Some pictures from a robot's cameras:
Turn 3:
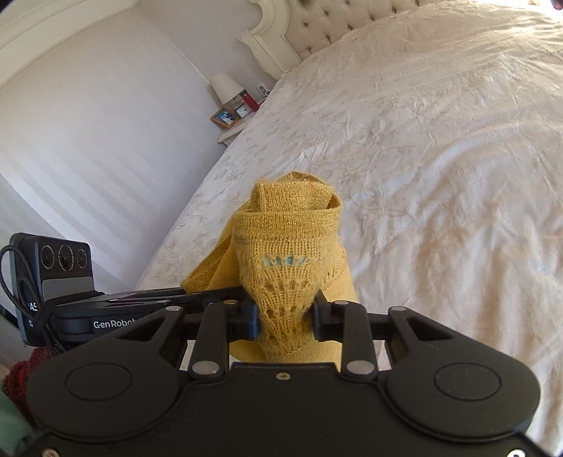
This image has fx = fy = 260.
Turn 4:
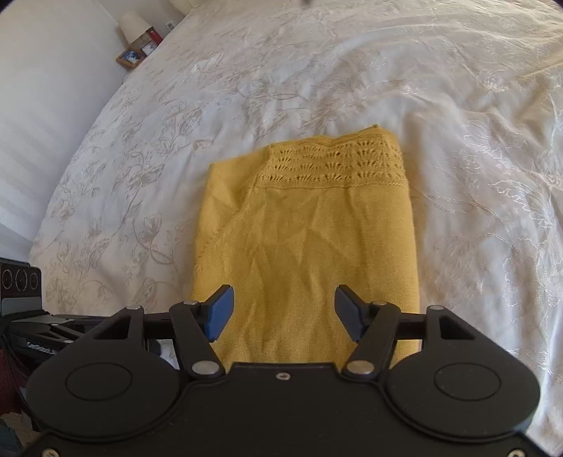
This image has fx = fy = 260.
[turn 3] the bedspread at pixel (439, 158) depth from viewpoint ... 405 millimetres.
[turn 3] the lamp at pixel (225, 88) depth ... 1751 millimetres.
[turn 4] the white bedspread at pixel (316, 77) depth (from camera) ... 344 millimetres.
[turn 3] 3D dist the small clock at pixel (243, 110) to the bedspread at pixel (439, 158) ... 1703 millimetres.
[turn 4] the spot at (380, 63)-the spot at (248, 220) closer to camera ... The spot at (248, 220).
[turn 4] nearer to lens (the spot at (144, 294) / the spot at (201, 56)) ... The spot at (144, 294).
